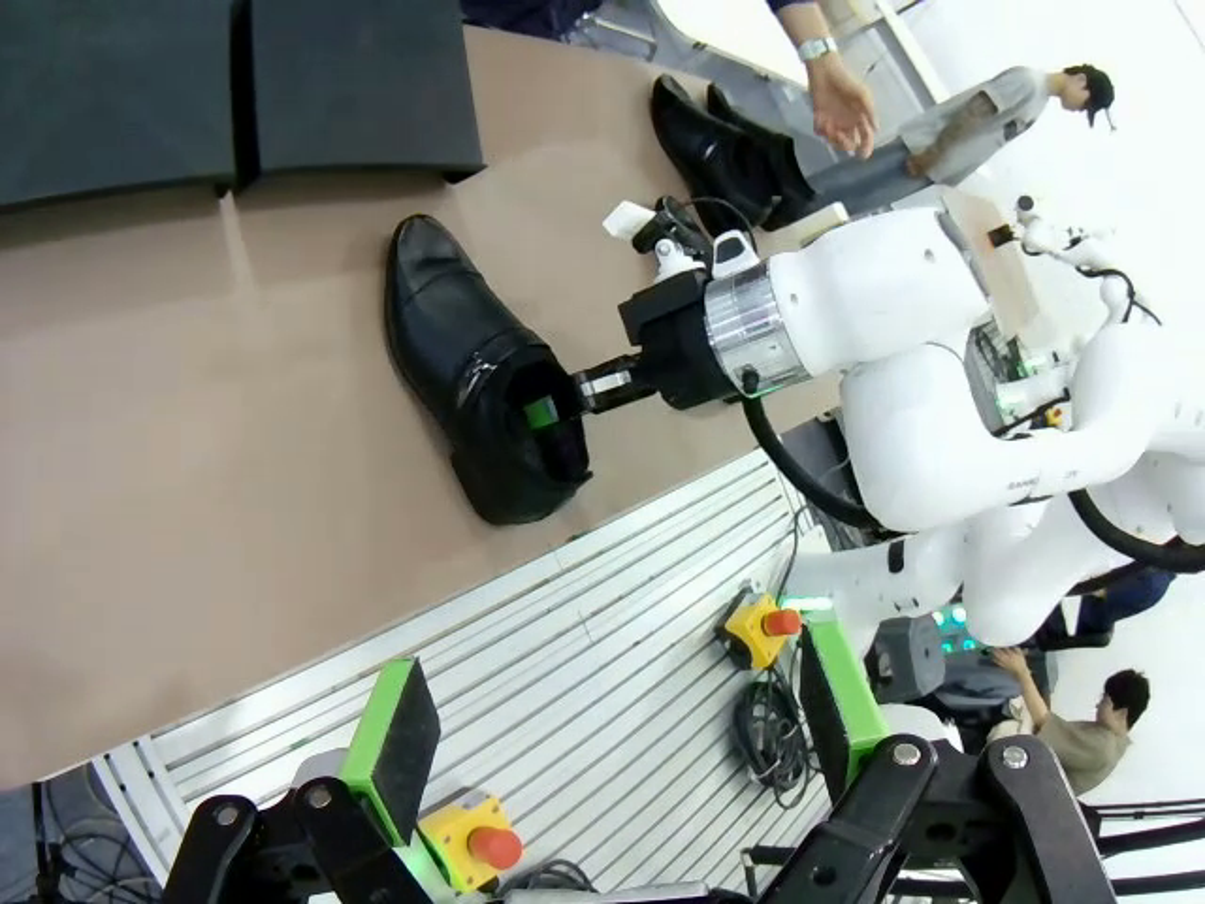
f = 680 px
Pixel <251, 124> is 63 mm above the table.
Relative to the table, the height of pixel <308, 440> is 0 mm.
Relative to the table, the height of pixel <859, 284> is 330 mm.
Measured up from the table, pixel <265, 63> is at 86 mm.
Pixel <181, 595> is 0 mm above the table.
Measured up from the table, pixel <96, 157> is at 73 mm.
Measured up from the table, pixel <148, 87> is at 84 mm.
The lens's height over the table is 477 mm.
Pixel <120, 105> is 81 mm above the table.
